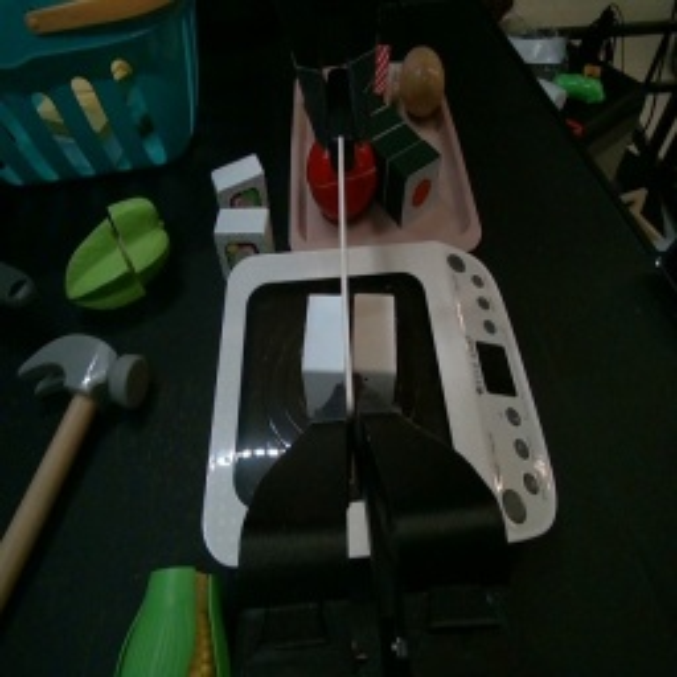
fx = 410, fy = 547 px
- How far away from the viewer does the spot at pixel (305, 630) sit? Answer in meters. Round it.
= 0.07
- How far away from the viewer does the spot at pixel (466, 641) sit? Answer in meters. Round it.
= 0.07
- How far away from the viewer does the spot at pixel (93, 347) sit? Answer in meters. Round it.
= 0.25
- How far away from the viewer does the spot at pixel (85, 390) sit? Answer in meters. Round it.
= 0.24
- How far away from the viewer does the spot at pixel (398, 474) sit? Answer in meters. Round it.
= 0.09
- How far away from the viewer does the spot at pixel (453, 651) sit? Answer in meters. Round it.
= 0.07
